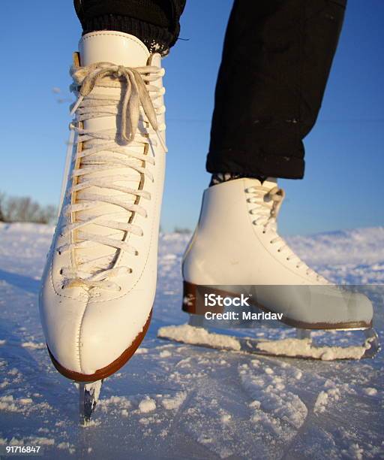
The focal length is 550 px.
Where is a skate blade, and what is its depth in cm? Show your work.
Location: (270, 346)
Edge pixels: (157, 335), (378, 350)
Apparent size = sqrt((378 - 157)^2 + (350 - 335)^2) = 222 px
Real size: about 24.0 cm
Distance from the camera = focal length * real size / apparent size = 550 * 24.0 / 222 = 59.5 cm
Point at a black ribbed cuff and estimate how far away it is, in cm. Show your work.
Location: (133, 28)
Edge pixels: (82, 19), (172, 41)
Apparent size = sqrt((172 - 82)^2 + (41 - 19)^2) = 93 px
Real size: about 8.5 cm
Distance from the camera = focal length * real size / apparent size = 550 * 8.5 / 93 = 50.3 cm
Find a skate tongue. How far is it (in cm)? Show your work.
Location: (126, 58)
Edge pixels: (103, 267), (112, 33)
Apparent size = sqrt((112 - 103)^2 + (267 - 33)^2) = 234 px
Real size: about 20.7 cm
Distance from the camera = focal length * real size / apparent size = 550 * 20.7 / 234 = 48.7 cm
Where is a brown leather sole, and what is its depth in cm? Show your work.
Location: (202, 310)
Edge pixels: (183, 295), (370, 326)
Apparent size = sqrt((370 - 183)^2 + (326 - 295)^2) = 190 px
Real size: about 21.6 cm
Distance from the camera = focal length * real size / apparent size = 550 * 21.6 / 190 = 62.5 cm
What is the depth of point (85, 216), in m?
0.47
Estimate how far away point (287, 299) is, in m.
0.59
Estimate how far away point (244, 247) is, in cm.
60.7
